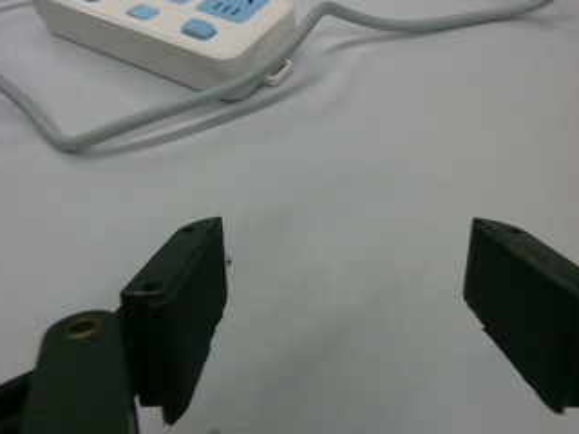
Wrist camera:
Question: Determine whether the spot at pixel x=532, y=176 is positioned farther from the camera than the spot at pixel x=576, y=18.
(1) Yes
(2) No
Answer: (2) No

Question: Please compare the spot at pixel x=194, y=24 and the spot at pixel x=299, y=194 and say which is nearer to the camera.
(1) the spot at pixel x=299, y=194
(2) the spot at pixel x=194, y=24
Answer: (1) the spot at pixel x=299, y=194

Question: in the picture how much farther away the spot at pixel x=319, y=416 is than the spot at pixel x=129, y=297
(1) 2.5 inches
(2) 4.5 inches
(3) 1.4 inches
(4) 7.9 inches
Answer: (1) 2.5 inches

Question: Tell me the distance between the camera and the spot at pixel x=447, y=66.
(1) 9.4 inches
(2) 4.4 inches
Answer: (1) 9.4 inches

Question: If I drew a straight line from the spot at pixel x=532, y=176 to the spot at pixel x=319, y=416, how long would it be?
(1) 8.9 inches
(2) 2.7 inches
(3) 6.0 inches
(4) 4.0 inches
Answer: (3) 6.0 inches

